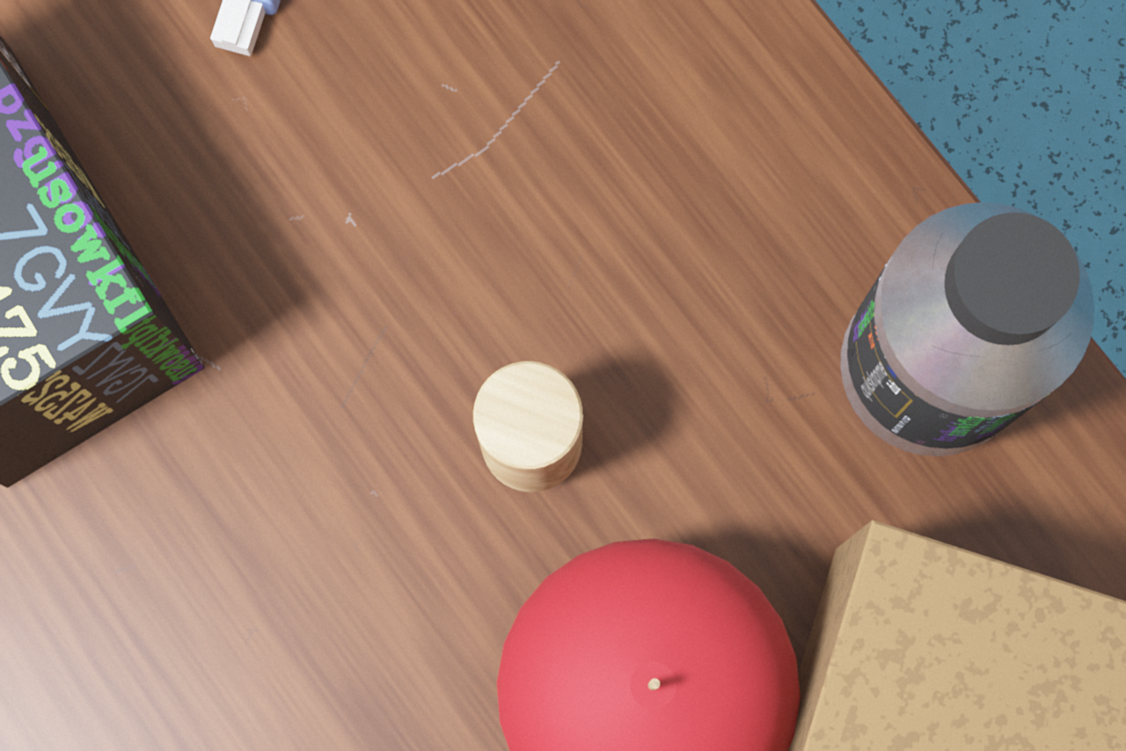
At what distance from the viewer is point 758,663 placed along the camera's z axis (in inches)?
19.64

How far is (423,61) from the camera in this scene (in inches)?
23.58

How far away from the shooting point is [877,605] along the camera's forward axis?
1.622ft

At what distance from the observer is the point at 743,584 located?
0.515m

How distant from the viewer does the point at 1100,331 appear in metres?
1.421

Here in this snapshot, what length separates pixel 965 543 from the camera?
570mm

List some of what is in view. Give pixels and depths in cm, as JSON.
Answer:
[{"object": "bottle", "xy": [967, 329], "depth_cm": 48.0}]

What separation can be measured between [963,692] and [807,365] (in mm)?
125

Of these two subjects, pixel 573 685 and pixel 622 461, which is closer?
pixel 573 685

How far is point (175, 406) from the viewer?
579 millimetres

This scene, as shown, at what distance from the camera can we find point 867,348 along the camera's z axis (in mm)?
530

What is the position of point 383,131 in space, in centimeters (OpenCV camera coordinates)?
(-5.4, -7.4, 59.5)

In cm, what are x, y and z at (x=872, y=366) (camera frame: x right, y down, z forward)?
(8.3, -0.2, 53.1)

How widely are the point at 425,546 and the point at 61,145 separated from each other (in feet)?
0.505

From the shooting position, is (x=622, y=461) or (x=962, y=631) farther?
(x=622, y=461)

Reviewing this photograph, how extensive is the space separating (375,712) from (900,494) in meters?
0.164

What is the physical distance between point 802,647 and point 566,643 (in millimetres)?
96
